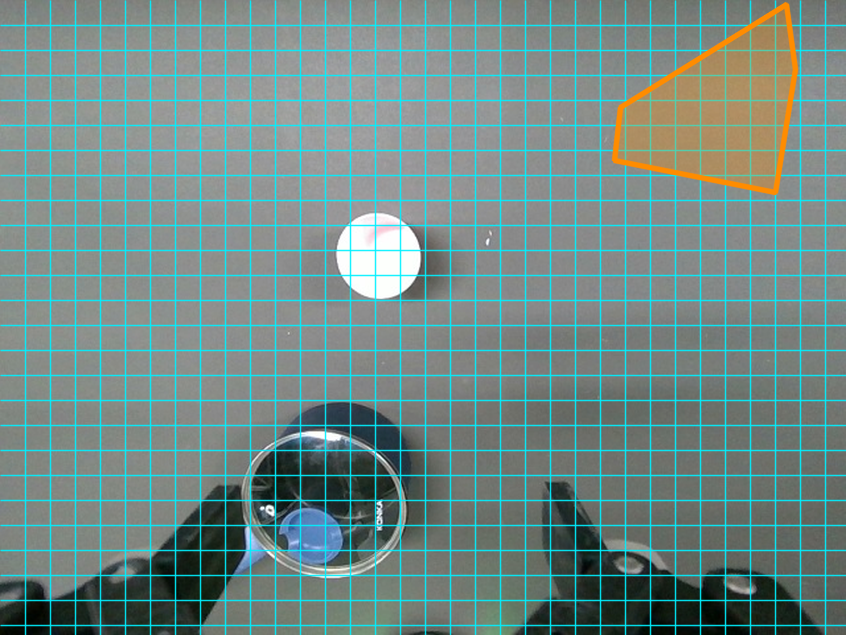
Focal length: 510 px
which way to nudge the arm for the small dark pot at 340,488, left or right Left
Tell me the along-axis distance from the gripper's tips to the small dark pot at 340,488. ~35.1 centimeters
